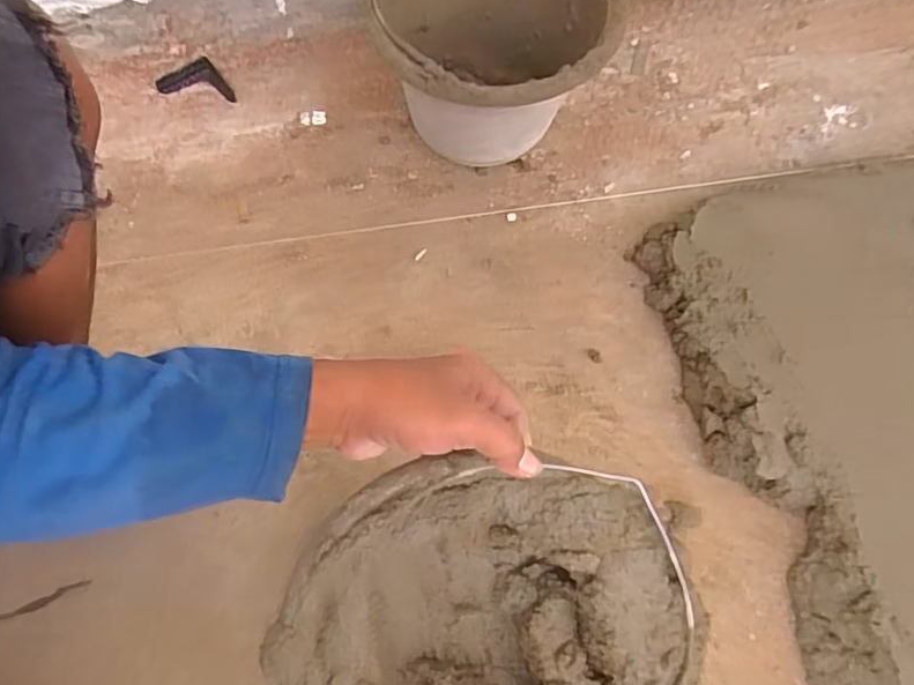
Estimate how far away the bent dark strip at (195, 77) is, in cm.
82.8
